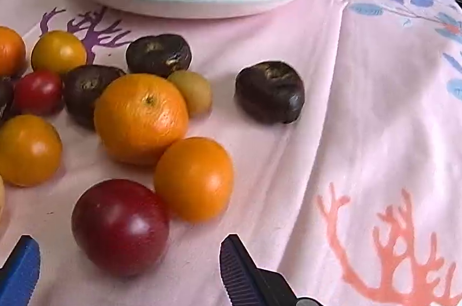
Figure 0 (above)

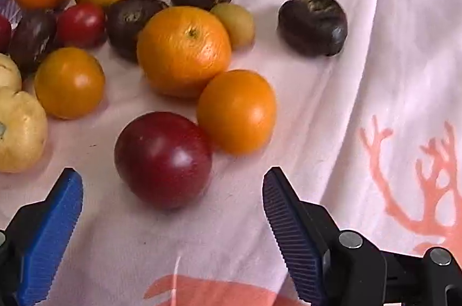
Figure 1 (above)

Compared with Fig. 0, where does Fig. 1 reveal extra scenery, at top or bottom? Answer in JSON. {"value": "bottom"}
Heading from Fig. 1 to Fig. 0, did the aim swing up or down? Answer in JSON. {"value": "up"}
